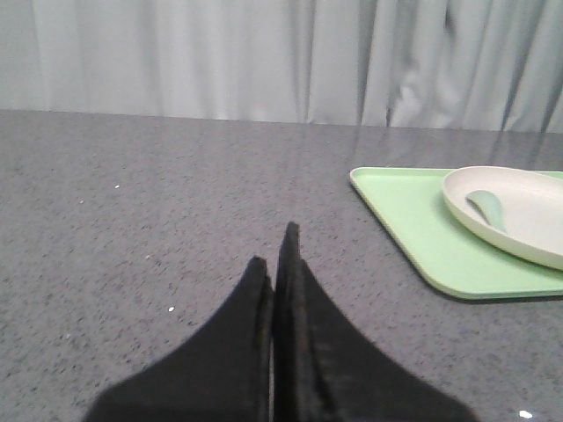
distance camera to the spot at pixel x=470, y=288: 38.9 centimetres.
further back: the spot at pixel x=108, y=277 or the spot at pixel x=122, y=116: The spot at pixel x=122, y=116.
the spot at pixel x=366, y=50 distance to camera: 76.7 centimetres.
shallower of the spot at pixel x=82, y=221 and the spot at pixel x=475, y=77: The spot at pixel x=82, y=221.
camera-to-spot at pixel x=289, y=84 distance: 76.9 centimetres.
